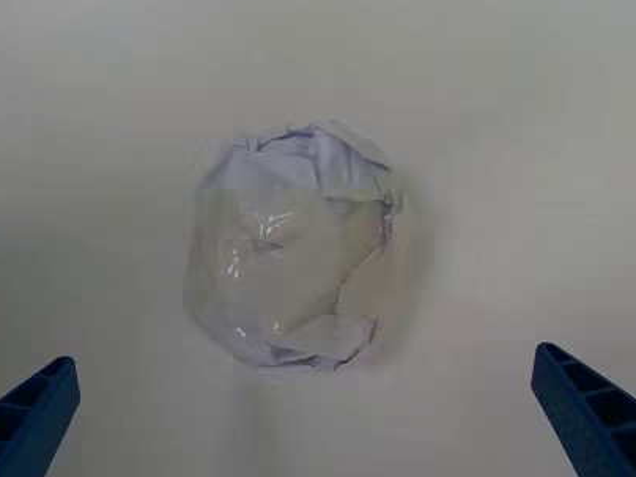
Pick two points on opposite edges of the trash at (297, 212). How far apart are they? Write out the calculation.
Real span ≈ 7.4 cm
Endpoints: (281, 366), (307, 125)
Apparent span = √((307 - 281)² + (366 - 125)²) = 242 px
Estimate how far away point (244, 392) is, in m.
0.226
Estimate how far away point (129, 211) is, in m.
0.250
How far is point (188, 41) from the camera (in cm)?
27.0
